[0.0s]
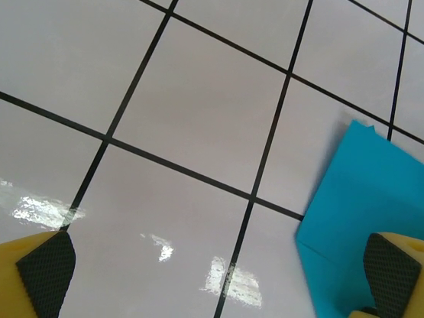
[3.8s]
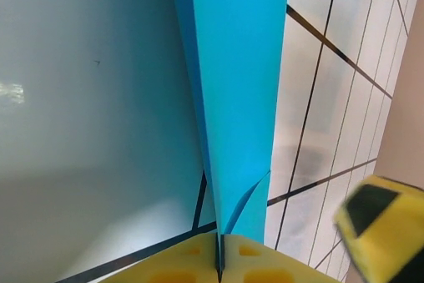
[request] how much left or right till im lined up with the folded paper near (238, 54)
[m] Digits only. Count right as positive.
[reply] 0.006
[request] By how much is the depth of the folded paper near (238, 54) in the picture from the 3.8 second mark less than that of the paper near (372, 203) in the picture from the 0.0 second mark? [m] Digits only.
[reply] 0.107
